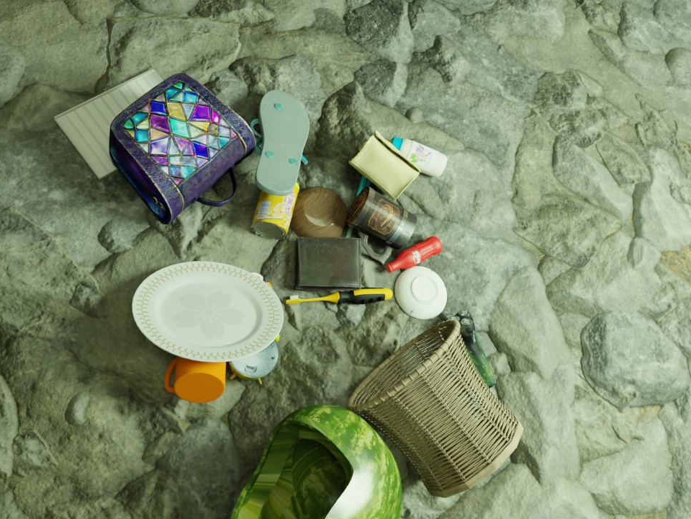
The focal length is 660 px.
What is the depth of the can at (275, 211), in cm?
119.9
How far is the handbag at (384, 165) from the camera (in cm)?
125.3
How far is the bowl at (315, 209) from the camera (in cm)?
123.6
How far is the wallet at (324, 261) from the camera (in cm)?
119.5
